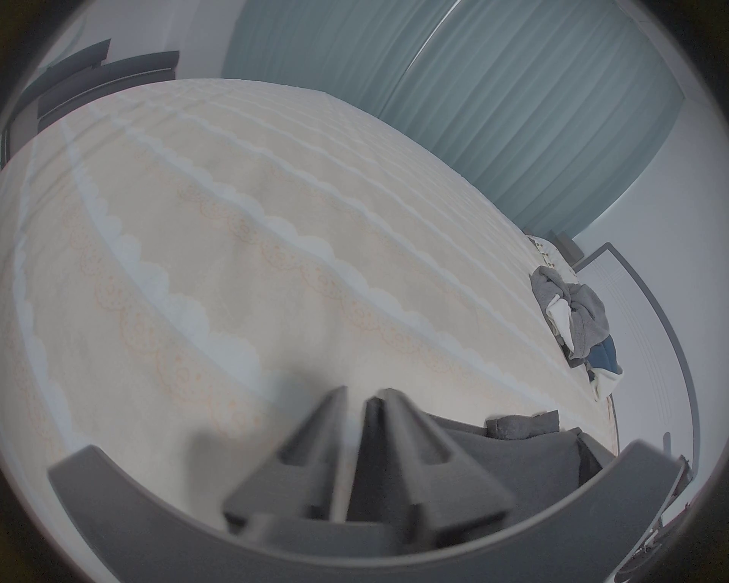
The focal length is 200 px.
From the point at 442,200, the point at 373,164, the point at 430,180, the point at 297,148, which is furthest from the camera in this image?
the point at 430,180

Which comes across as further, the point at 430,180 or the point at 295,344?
the point at 430,180

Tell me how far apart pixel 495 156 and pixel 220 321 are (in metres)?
1.57

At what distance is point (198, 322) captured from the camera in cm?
6.9

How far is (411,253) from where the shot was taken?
6.78 inches

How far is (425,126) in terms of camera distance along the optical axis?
1.00 metres

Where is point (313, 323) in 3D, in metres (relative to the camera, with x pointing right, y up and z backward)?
(-0.025, -0.016, -0.096)

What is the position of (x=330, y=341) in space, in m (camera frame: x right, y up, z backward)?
(-0.016, -0.025, -0.095)

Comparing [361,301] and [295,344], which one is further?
[361,301]

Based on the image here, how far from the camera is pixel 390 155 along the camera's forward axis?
1.195 ft

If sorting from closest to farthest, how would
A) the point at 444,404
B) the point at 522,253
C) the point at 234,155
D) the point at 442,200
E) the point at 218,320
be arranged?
the point at 218,320
the point at 444,404
the point at 234,155
the point at 442,200
the point at 522,253

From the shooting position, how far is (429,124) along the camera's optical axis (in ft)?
3.25

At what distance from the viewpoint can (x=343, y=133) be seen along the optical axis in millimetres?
314

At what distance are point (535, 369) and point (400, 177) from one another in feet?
1.10

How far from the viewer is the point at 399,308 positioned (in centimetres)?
12.9

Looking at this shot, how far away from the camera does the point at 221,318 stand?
75 mm

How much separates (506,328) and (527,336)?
65 millimetres

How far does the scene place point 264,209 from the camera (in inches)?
4.76

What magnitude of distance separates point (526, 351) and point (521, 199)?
1.50 m

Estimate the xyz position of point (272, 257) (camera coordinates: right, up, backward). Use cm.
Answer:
(-5.2, 1.9, -10.5)

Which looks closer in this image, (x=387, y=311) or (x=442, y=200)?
(x=387, y=311)

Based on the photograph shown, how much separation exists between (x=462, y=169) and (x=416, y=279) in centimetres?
141.1

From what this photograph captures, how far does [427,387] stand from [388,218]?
0.508 feet
